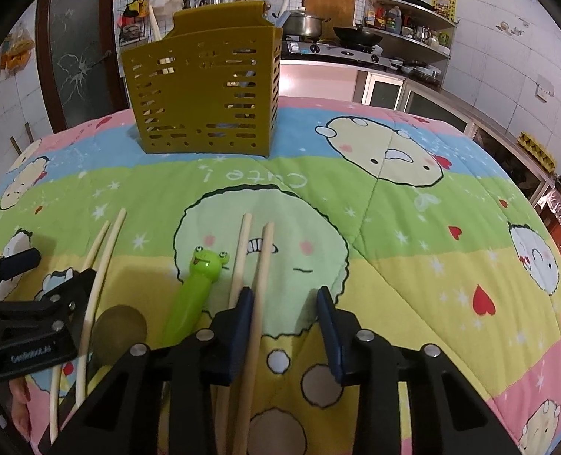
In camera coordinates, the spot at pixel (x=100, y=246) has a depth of 134 mm.
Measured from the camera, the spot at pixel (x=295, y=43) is 845 mm away.
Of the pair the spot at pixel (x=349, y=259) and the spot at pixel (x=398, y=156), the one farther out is the spot at pixel (x=398, y=156).
